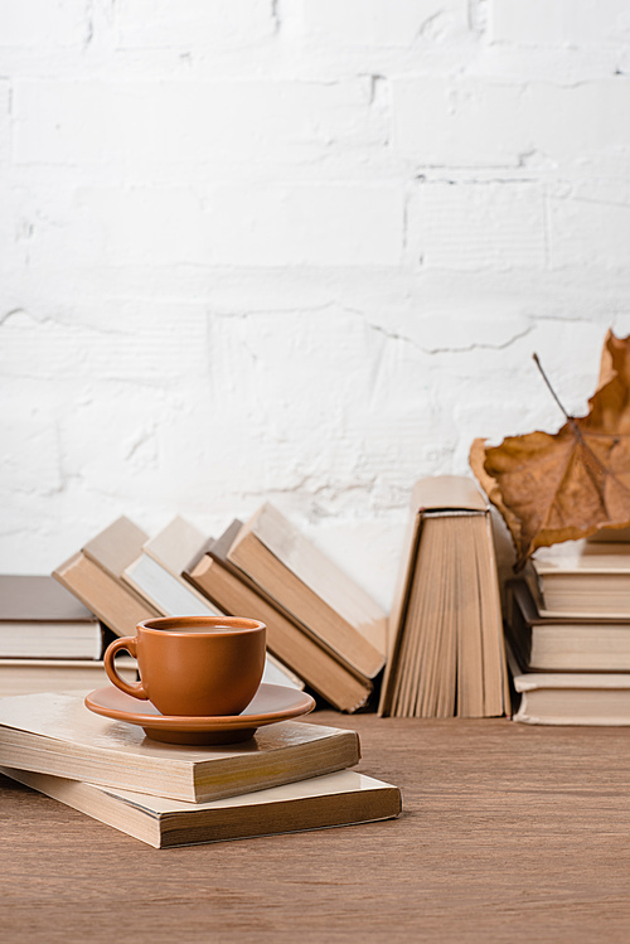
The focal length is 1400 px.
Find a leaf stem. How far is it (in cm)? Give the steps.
Position in the image: (549, 386)
Edge pixels: (532, 354), (570, 420)
Size in the image = √((570 - 532)² + (420 - 354)²) = 76 px
True size ≈ 6.8 cm
Distance = focal length × true size / size in the image = 1400 × 6.8 / 76 = 125.3 cm
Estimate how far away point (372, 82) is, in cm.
136.9
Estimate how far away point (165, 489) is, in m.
1.377
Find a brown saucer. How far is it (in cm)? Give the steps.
Position in the image: (202, 726)
Edge pixels: (96, 713), (313, 706)
Size in the image = √((313 - 96)² + (713 - 706)²) = 217 px
True size ≈ 13.7 cm
Distance = focal length × true size / size in the image = 1400 × 13.7 / 217 = 88.4 cm
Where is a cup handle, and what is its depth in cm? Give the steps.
Position in the image: (115, 676)
Edge pixels: (115, 639), (134, 697)
Size in the image = √((134 - 115)² + (697 - 639)²) = 61 px
True size ≈ 3.9 cm
Distance = focal length × true size / size in the image = 1400 × 3.9 / 61 = 89.5 cm
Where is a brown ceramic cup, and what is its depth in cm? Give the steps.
Position in the image: (194, 663)
Edge pixels: (105, 666), (263, 662)
Size in the image = √((263 - 105)² + (666 - 662)²) = 158 px
True size ≈ 10.0 cm
Distance = focal length × true size / size in the image = 1400 × 10.0 / 158 = 88.6 cm
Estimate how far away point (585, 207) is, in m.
1.371
